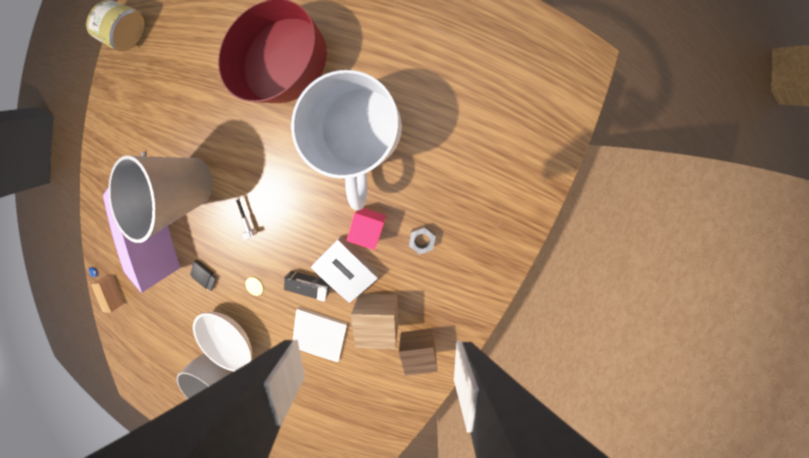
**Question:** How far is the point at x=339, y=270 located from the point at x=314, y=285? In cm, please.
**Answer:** 3.6

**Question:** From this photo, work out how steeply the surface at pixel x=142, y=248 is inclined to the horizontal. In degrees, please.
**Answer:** 90

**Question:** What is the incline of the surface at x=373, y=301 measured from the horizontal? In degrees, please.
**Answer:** 90

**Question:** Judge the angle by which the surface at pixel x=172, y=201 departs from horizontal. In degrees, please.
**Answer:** 83

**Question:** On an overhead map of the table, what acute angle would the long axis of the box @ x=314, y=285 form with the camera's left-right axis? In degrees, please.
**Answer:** 12

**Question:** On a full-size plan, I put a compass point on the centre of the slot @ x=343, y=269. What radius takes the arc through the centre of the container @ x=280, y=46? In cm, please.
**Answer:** 24.3

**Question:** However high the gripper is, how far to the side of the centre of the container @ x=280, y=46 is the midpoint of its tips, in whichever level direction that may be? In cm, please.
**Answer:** 21.8

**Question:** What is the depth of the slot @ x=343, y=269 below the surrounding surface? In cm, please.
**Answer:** 1.3

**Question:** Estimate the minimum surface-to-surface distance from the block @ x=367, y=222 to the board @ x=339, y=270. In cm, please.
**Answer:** 1.2

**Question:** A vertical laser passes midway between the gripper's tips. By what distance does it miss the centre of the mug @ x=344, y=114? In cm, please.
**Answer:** 9.9

